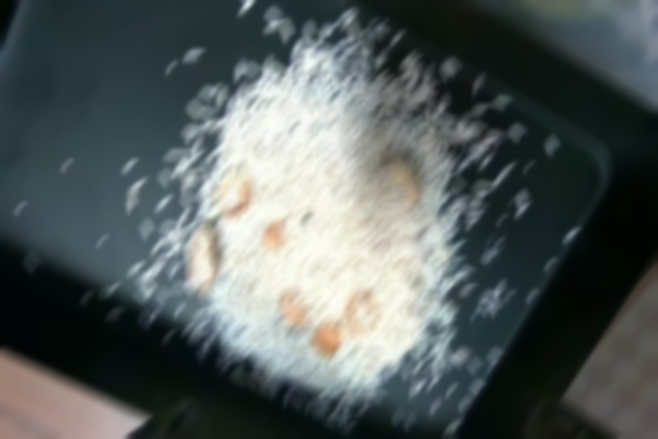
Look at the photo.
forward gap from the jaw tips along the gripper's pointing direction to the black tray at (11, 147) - 13.3 centimetres
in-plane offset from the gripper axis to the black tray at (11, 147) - Left: 14.7 centimetres, then up: 2.2 centimetres
